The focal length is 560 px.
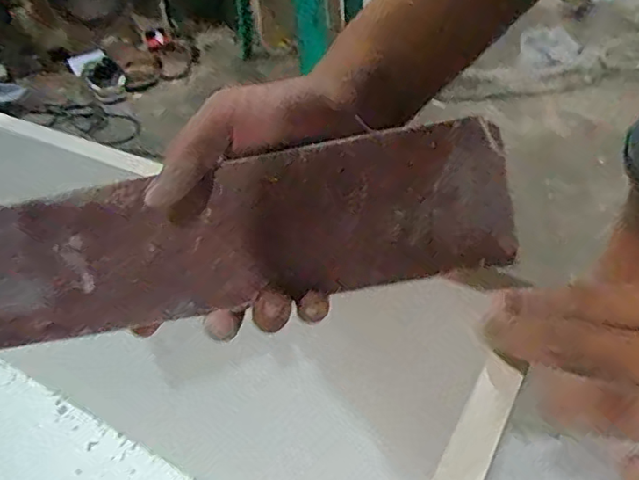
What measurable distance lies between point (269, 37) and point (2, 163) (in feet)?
3.625

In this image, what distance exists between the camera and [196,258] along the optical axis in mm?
284

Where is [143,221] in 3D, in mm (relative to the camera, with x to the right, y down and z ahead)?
(-88, -9, 279)

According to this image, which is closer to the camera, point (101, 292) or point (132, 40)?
point (101, 292)

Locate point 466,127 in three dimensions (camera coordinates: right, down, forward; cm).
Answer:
(7.0, -5.3, 27.1)

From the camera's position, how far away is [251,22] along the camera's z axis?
69.16 inches

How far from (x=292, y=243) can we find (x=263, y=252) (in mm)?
15

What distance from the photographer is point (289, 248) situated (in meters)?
0.285

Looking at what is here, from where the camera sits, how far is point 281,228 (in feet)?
0.926

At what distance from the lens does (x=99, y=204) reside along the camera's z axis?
0.278m

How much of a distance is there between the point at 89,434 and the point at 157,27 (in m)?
1.450

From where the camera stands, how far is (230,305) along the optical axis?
288mm

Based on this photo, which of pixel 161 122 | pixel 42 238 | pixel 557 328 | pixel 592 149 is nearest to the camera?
pixel 557 328

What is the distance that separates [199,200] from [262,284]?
0.175 ft

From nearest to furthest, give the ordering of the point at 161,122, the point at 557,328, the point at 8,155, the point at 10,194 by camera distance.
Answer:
the point at 557,328, the point at 8,155, the point at 10,194, the point at 161,122

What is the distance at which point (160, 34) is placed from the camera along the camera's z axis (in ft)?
5.853

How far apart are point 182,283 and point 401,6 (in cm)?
19.0

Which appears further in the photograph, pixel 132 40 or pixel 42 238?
pixel 132 40

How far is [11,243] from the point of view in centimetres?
28.4

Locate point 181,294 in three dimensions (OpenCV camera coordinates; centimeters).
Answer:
(-7.1, 2.8, 28.6)

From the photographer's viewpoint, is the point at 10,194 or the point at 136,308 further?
the point at 10,194

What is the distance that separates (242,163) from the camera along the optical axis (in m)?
0.277

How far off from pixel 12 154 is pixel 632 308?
2.994 feet
